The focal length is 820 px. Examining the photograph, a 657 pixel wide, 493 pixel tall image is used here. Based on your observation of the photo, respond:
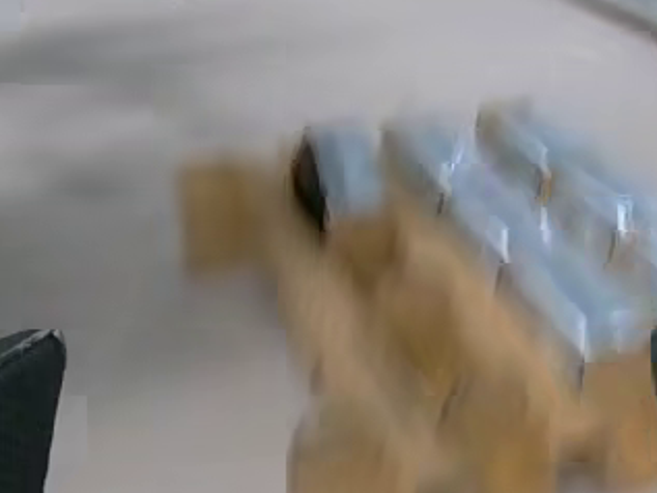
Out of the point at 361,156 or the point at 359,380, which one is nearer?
the point at 359,380

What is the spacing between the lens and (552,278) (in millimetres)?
256

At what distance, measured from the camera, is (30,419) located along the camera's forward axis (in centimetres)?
8.6

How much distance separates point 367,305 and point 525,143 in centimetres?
10.0

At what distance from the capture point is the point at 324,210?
29.1cm

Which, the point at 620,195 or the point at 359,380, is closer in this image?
the point at 359,380

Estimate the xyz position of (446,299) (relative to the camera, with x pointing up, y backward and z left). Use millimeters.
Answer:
(-16, -257, -37)

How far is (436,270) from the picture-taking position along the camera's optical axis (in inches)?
10.59

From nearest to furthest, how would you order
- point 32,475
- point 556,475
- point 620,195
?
point 32,475 < point 556,475 < point 620,195

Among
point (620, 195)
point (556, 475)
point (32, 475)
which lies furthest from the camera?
point (620, 195)

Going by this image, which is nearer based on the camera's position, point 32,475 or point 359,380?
point 32,475

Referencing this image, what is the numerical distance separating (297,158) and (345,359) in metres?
0.100

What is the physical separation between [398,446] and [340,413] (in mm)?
29

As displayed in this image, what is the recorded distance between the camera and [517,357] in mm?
238

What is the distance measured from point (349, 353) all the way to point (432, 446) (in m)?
0.042

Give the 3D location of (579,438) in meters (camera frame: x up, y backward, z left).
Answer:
(-0.051, -0.217, -0.066)

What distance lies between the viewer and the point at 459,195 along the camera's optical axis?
29.2 centimetres

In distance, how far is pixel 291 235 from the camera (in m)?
0.292

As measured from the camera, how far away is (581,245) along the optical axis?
0.902ft

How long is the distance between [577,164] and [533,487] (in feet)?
0.466

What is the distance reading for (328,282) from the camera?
27.2cm

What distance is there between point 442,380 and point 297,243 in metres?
0.077

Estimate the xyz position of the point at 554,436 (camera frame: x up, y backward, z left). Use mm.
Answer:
(-50, -217, -59)
